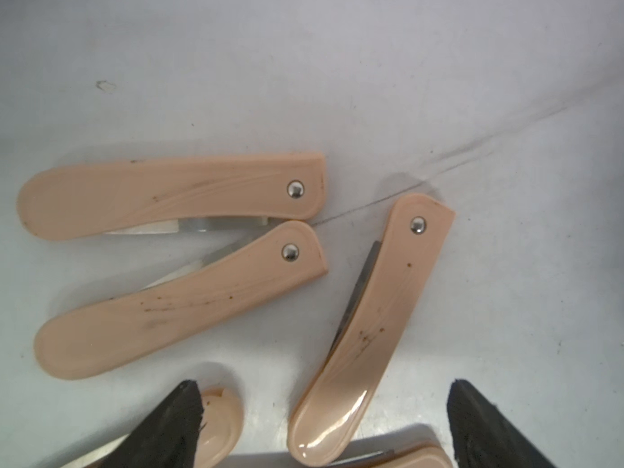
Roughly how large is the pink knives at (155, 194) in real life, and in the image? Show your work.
Real span ≈ 9.9 cm
Opposite edges: (16, 206), (326, 181)
Span in pixels = √((326 - 16)² + (206 - 181)²) = 311 px
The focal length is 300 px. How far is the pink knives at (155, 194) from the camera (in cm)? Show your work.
Distance = focal length · real span / span in pixels = 300 · 9.9 / 311 = 9.5 cm
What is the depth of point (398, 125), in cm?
11.0
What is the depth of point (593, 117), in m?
0.116
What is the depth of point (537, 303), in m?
0.118
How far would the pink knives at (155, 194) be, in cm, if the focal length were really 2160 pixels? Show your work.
Distance = focal length · real span / span in pixels = 2160 · 9.9 / 311 = 68.8 cm
